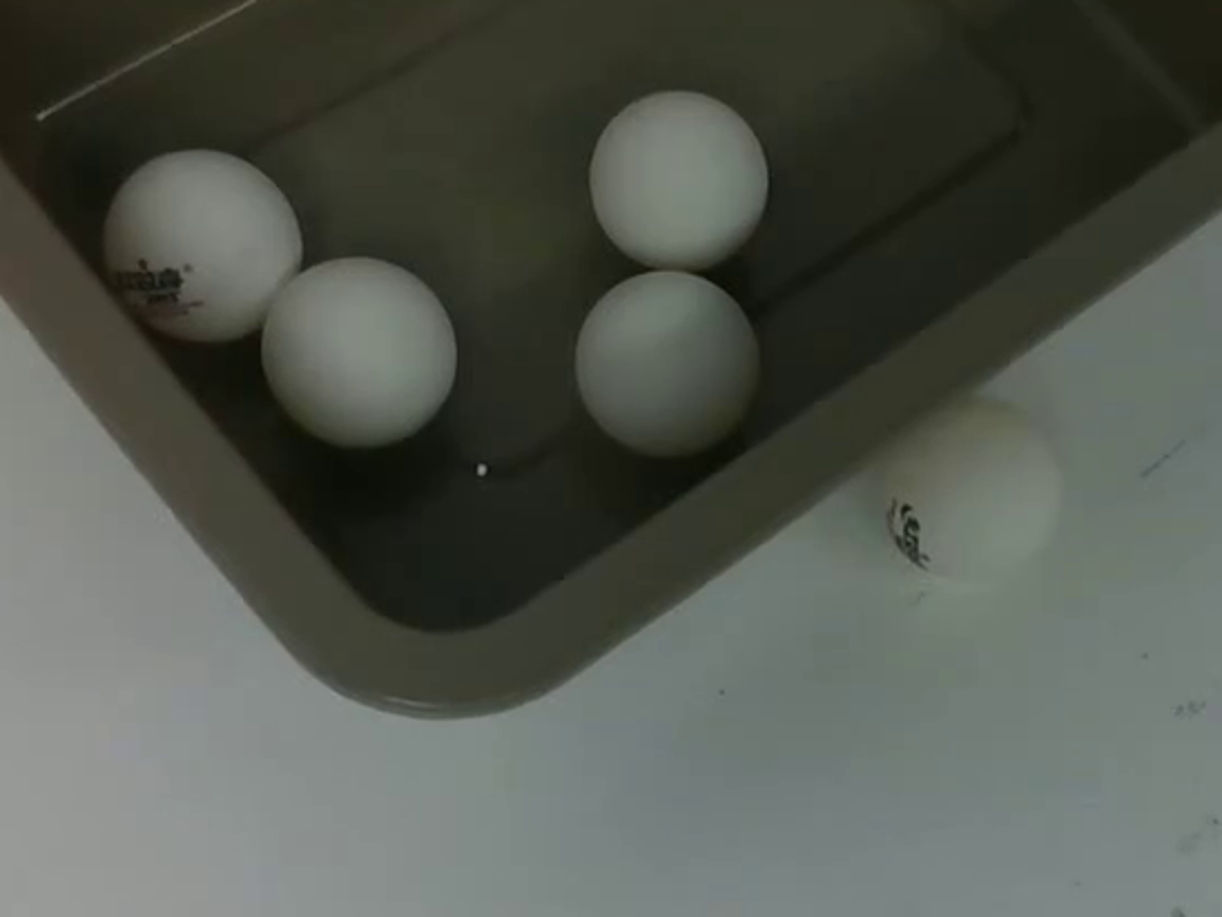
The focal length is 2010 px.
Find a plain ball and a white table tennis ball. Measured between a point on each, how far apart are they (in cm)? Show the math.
Plain ball: pixel (357, 331), depth ≈ 41.4 cm
White table tennis ball: pixel (199, 219), depth ≈ 40.9 cm
Difference across the image ≈ 3.8 cm
Depth difference = 41.4 - 40.9 = 0.5 cm
Straight-line distance = √(difference across the image² + depth difference²) = √(3.8² + 0.5²) = 3.8 cm
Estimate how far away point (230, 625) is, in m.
0.422
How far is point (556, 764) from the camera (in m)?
0.423
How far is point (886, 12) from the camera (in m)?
0.515
